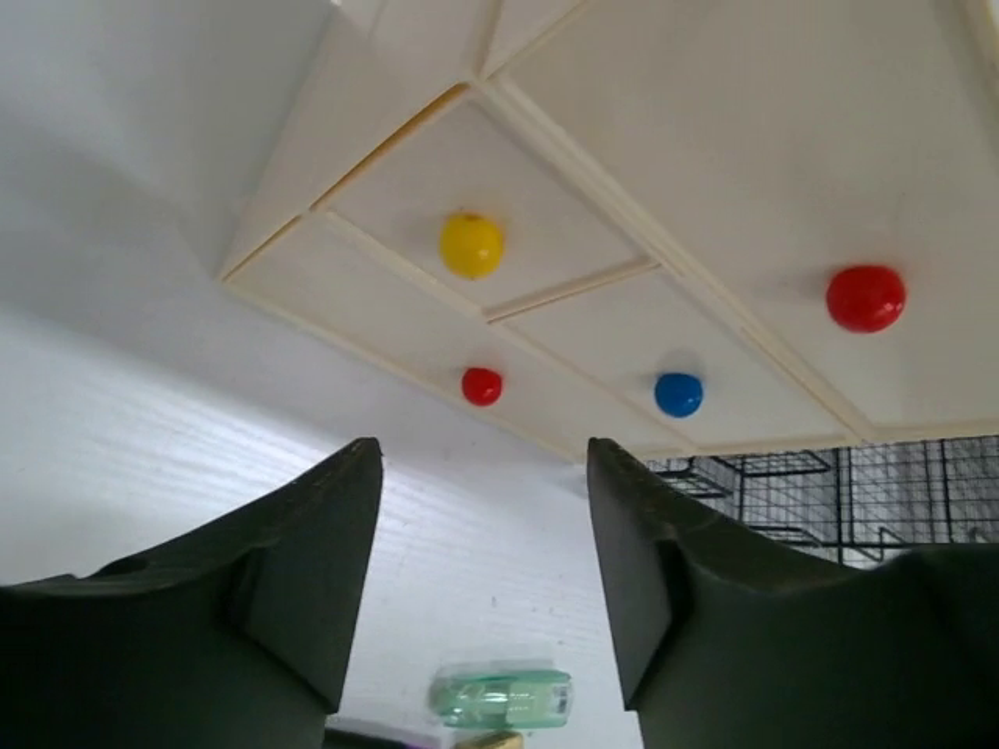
In this photo, which way must the blue knob located at (678, 390) travel vertically to reach the drawer located at (317, 276): up or down?
up

Would the robot find the blue knob located at (678, 390) too wide for its fingers, which open to 4 centimetres? (yes/no)
no

For the red knob located at (865, 295) to end up at the drawer located at (317, 276), does it shift right or left?
left

